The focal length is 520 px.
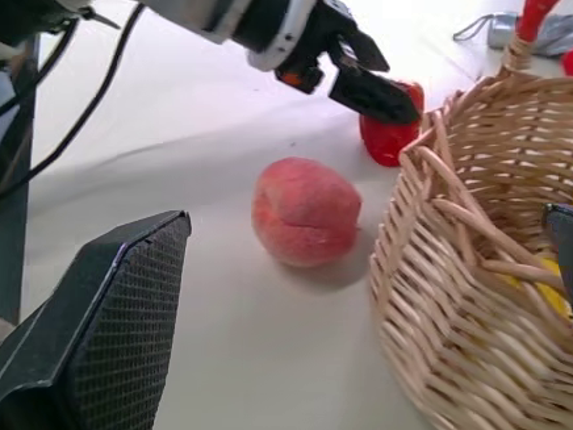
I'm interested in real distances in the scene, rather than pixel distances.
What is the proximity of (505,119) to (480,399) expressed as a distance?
0.512ft

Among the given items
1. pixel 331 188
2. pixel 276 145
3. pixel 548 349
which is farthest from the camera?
pixel 276 145

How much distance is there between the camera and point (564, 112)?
285 millimetres

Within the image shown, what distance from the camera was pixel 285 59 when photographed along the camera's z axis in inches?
12.97

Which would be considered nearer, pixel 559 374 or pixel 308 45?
pixel 559 374

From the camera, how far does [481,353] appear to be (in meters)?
0.185

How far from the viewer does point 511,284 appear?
0.168 metres

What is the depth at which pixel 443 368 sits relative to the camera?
0.667 ft

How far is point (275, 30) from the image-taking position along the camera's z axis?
31.0cm

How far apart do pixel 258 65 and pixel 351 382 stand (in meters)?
0.199

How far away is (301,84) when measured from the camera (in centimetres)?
35.4

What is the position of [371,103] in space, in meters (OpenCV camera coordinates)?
(0.056, -0.074, 0.339)

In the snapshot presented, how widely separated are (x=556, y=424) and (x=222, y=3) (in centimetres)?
26.2

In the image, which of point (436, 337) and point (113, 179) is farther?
point (113, 179)

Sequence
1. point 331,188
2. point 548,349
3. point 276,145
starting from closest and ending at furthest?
point 548,349 < point 331,188 < point 276,145

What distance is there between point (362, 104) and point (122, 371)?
298mm

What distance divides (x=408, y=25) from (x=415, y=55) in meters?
0.077

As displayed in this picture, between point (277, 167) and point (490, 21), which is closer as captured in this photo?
point (277, 167)

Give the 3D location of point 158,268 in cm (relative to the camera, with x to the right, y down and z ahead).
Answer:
(-2.0, 0.9, 8.5)

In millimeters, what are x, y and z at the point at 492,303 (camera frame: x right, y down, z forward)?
(70, 30, 173)

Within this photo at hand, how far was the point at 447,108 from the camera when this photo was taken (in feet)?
0.779

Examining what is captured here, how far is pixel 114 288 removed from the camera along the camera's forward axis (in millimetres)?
69

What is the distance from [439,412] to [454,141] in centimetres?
13.8
